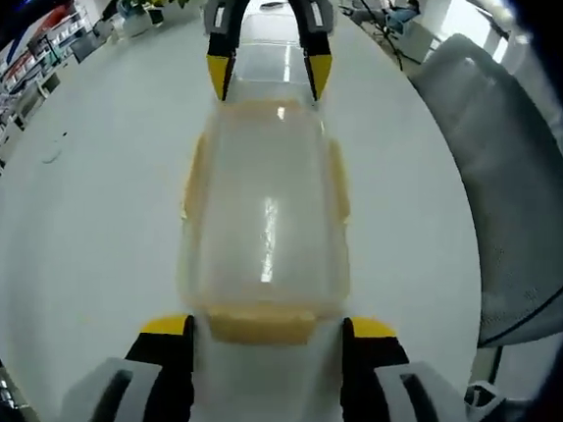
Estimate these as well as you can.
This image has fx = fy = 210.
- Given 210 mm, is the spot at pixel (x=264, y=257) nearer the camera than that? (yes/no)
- Yes.
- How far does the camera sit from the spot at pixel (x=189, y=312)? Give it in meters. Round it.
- 0.12 m.
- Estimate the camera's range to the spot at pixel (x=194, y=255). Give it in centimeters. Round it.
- 13 cm.
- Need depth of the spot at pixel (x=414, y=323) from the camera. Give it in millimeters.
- 120 mm.
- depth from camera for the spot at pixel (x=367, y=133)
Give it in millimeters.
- 191 mm.
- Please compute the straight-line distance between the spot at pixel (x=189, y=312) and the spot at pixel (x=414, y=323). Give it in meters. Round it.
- 0.17 m.
